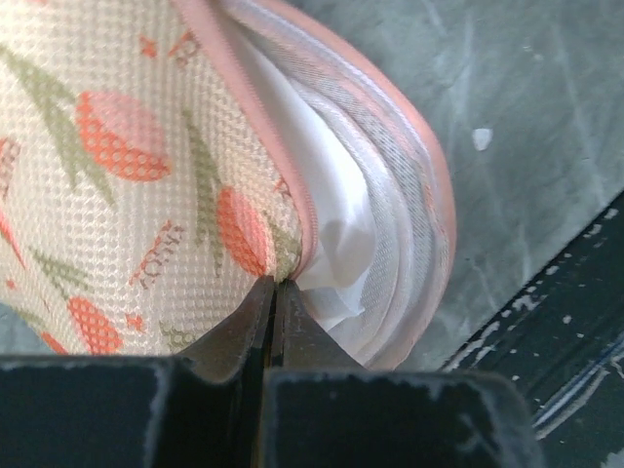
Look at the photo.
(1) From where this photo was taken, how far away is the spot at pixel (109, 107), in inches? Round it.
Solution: 5 inches
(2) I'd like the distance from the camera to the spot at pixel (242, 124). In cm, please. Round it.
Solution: 13 centimeters
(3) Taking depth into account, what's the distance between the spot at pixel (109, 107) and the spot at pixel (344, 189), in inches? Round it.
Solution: 3 inches
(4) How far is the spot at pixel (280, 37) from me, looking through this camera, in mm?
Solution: 147 millimeters
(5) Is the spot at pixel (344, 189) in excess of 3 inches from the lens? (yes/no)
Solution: Yes
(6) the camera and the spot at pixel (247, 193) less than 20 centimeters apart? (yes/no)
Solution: Yes
